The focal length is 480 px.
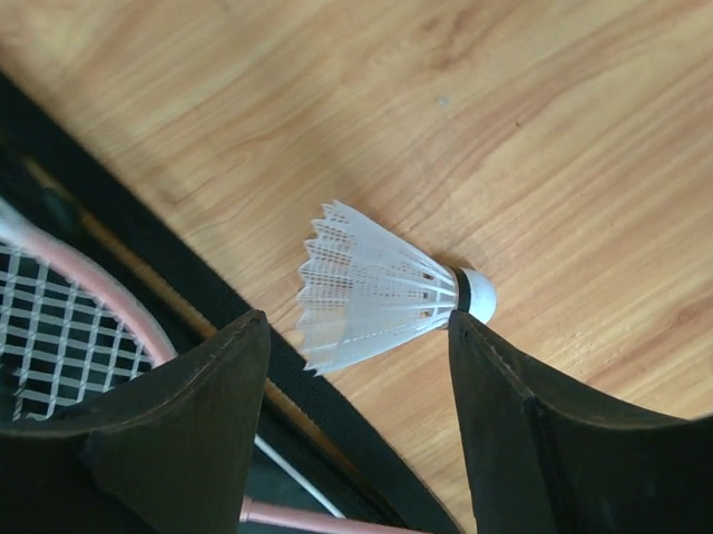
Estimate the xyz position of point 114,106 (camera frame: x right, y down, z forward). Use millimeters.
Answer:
(-94, -63, 185)

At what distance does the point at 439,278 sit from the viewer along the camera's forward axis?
0.623 ft

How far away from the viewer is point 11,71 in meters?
0.179

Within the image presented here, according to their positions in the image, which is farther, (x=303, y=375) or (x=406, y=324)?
(x=303, y=375)

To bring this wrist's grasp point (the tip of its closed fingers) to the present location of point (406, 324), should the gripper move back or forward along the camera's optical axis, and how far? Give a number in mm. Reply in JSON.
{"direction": "forward", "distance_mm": 43}

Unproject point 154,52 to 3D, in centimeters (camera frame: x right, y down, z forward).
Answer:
(-7.7, -8.1, 18.0)

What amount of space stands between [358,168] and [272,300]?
0.068 meters

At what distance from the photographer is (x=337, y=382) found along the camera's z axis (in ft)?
0.733

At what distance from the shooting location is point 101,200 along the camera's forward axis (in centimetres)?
19.2

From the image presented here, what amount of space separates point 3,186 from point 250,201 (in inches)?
3.30

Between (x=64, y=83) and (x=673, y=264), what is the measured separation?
0.883 ft

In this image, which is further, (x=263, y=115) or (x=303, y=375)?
(x=303, y=375)

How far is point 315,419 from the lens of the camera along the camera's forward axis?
22.5 cm

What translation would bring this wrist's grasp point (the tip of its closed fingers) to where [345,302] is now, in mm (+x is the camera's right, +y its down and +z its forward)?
(1, -3, 46)

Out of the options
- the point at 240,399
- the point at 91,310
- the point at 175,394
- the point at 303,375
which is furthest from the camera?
the point at 303,375

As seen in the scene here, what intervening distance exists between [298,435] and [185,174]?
0.126 meters

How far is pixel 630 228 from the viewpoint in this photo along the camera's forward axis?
0.694 feet

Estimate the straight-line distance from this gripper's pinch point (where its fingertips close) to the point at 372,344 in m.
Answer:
0.050

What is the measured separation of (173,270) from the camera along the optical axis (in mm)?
201

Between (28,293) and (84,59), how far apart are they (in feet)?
0.294

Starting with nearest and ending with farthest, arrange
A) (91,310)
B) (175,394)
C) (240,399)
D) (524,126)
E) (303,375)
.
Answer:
1. (175,394)
2. (240,399)
3. (91,310)
4. (524,126)
5. (303,375)

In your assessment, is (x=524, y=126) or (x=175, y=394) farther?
(x=524, y=126)

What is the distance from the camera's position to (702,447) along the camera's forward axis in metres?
0.041

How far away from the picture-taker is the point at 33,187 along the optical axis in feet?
0.543

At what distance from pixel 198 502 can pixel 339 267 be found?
4.71 inches

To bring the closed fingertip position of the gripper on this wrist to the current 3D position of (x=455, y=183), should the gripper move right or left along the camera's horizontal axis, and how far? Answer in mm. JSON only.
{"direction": "right", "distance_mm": 47}

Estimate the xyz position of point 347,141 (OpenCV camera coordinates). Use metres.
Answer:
(-0.004, -0.051, 0.194)
